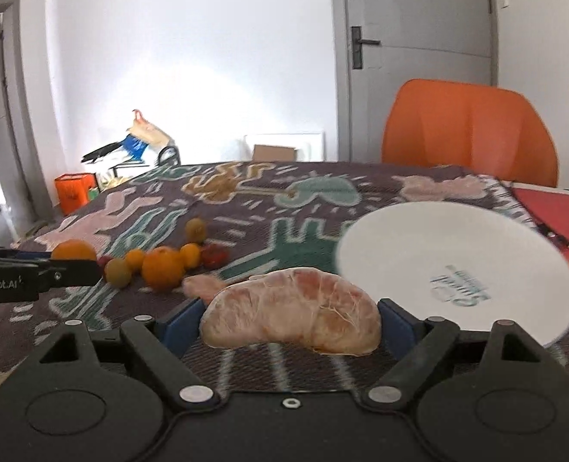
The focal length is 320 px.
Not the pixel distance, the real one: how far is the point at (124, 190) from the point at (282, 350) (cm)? approximately 44.7 centimeters
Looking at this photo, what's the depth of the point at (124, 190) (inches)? approximately 20.5 inches
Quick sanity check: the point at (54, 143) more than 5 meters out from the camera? no
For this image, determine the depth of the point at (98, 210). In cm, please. approximately 45.9 centimeters
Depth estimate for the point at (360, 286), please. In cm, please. approximately 22.5 centimeters
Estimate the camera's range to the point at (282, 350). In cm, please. approximately 21.0 centimeters
